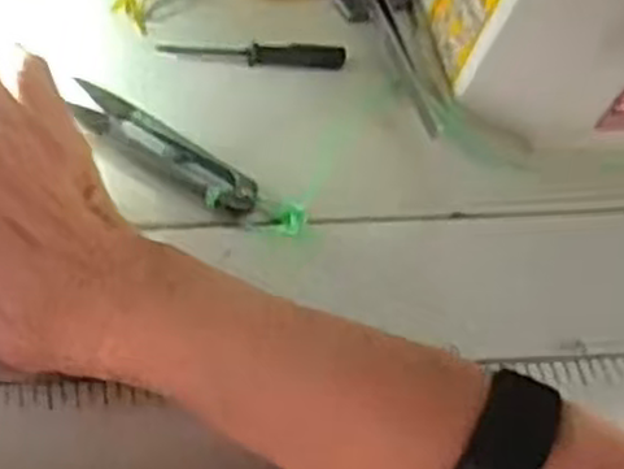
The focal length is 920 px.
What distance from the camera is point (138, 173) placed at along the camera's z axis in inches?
14.57

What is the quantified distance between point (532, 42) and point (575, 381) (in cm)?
13.2

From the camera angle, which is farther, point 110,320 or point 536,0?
point 536,0

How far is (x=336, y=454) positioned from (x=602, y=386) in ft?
0.407

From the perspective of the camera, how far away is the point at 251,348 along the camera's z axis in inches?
11.56

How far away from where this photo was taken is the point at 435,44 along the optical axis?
1.453 feet

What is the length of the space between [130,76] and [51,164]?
0.099 meters

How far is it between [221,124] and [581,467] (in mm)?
199

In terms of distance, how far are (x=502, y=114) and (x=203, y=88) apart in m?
0.126

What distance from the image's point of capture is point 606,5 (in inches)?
15.07

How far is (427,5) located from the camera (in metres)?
0.454

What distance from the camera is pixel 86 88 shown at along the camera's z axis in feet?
1.288

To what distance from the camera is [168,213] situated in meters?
0.363

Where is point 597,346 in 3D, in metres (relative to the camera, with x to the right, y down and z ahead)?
(0.104, 0.044, 0.381)

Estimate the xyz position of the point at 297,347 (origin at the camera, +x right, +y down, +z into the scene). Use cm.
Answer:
(-0.5, 3.6, 29.5)

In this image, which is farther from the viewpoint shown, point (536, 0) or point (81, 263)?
point (536, 0)

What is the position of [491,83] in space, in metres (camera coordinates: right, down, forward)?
(0.069, -0.060, 0.416)

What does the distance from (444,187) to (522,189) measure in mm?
31

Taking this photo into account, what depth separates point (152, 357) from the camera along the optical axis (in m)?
0.294

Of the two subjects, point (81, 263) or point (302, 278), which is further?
point (302, 278)

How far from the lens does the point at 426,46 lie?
1.479ft
